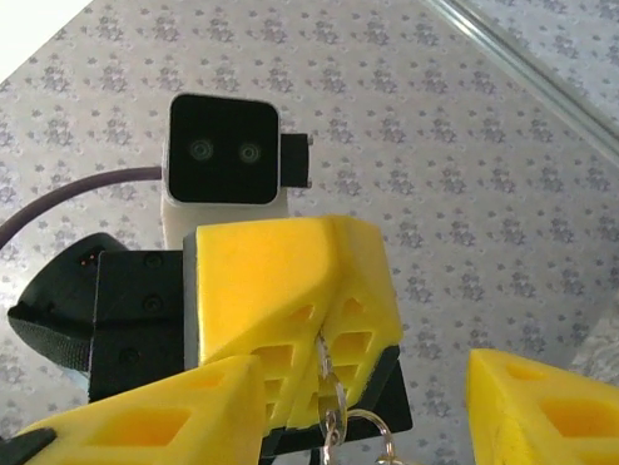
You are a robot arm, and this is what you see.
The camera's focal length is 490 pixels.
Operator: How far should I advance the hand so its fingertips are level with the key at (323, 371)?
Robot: 1.7 centimeters
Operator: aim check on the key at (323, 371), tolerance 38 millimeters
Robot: yes
